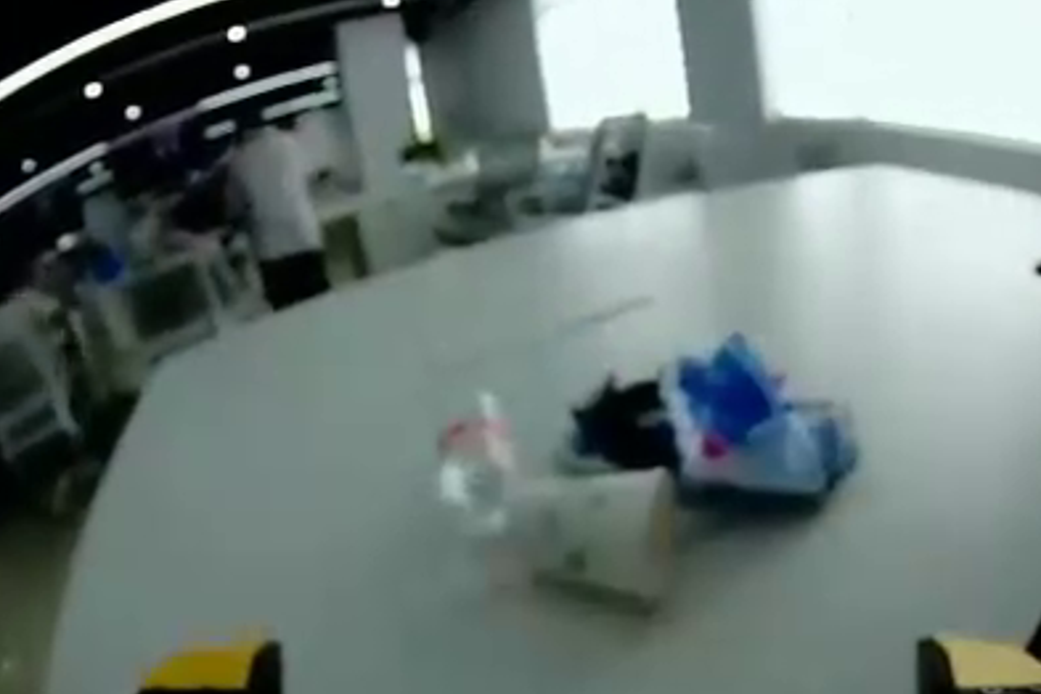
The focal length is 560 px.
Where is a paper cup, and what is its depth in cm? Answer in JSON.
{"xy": [589, 531], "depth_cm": 27.8}
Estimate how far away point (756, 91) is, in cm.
259.6
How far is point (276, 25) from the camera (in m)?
3.673
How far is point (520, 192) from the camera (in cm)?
278.9
